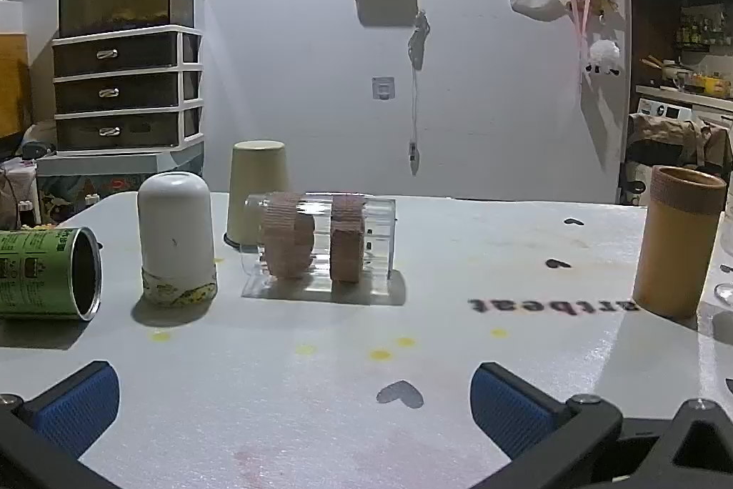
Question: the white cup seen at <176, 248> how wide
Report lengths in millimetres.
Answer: 60 millimetres.

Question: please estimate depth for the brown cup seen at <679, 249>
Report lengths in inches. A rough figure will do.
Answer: 14 inches.

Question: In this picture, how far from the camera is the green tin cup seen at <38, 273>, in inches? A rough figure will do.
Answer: 14 inches.

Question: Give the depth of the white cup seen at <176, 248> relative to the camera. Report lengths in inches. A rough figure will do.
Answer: 16 inches.

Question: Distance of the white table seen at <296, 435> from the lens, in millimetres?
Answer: 276 millimetres.

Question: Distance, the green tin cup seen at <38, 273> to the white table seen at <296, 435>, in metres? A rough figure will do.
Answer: 0.23 metres.

